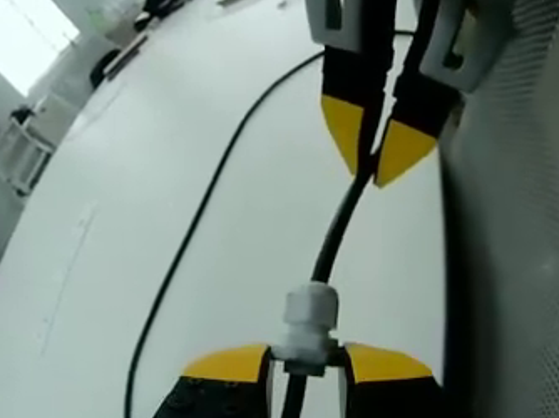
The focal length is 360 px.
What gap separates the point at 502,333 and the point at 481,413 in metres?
0.055

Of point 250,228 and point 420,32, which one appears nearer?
point 420,32

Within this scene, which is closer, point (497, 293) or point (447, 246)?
point (497, 293)

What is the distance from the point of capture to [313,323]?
0.362 feet

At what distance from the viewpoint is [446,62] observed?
9.9 centimetres

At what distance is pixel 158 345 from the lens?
1.097ft

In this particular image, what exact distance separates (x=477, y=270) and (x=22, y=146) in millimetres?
3470

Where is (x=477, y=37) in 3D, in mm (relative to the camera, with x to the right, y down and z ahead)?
(60, -52, 86)

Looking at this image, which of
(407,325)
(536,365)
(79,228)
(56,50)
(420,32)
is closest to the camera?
(420,32)

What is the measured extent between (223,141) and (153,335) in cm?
26.3

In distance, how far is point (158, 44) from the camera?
1042 millimetres

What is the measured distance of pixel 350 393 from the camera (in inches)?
3.10

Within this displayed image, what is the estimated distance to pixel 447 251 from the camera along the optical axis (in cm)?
23.6

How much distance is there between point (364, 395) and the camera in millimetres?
74

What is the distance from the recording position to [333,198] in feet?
1.041

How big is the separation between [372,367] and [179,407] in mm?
51

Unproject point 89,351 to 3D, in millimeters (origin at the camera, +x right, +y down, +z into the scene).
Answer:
(-250, 190, 389)

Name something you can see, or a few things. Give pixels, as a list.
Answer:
- white cable gland [307,321]
- black cable [340,224]
